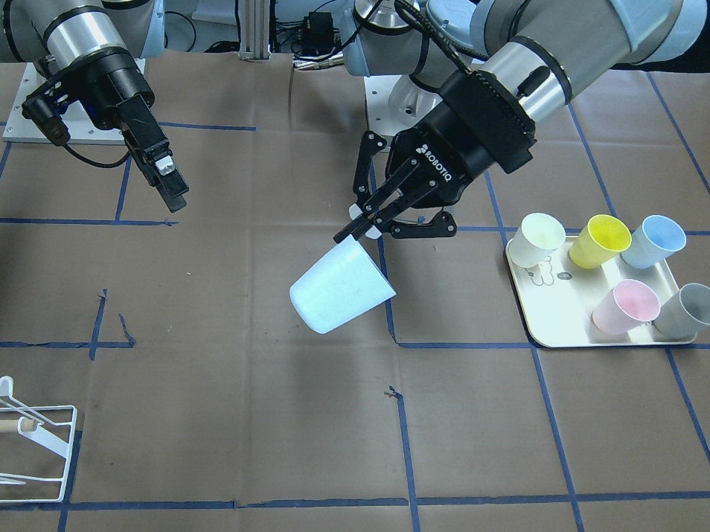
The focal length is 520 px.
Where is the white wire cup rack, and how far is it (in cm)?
(11, 452), 75.0 cm
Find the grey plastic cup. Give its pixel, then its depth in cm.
(683, 315), 84.8 cm
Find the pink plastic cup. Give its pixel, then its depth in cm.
(630, 303), 87.8 cm
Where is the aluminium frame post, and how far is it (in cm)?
(254, 12), 109.2 cm
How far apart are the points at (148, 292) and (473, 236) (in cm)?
60.9
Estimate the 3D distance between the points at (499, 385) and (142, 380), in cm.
57.1
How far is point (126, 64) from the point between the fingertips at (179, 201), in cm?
15.4
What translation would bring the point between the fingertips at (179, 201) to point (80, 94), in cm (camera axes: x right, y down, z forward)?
-10.2, -11.3, -2.8
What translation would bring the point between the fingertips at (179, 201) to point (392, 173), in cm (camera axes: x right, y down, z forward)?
21.9, -1.0, -11.6
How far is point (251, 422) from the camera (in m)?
0.79
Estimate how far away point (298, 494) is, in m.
0.74
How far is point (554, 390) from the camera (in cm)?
83.7
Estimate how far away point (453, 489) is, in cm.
75.8
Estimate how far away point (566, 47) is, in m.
0.42
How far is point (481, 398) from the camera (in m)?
0.83
